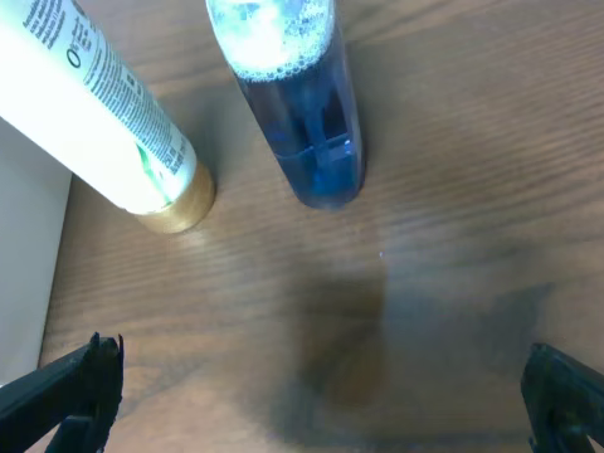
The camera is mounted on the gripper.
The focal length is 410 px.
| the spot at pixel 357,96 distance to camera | 0.248 meters |
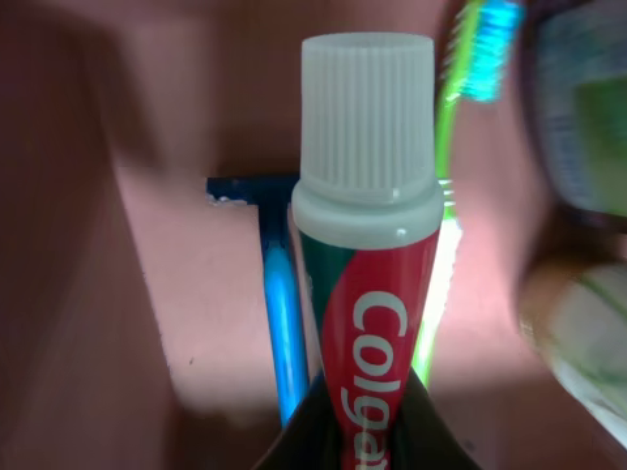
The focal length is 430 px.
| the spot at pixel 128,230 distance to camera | 0.148 meters |
